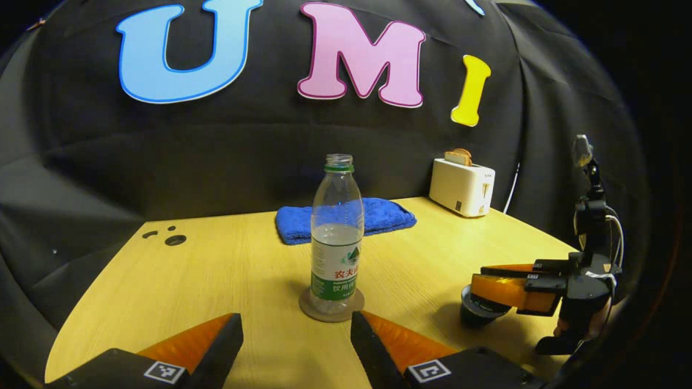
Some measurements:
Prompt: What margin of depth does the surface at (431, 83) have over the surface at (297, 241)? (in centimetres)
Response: about 16.2 cm

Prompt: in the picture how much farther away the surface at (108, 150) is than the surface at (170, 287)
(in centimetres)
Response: about 6.8 cm

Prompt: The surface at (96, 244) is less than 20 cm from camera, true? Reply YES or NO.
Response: NO

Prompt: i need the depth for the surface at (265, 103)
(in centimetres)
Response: about 47.1 cm

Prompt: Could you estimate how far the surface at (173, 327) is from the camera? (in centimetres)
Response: about 18.9 cm

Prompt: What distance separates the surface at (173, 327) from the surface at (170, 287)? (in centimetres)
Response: about 9.6 cm

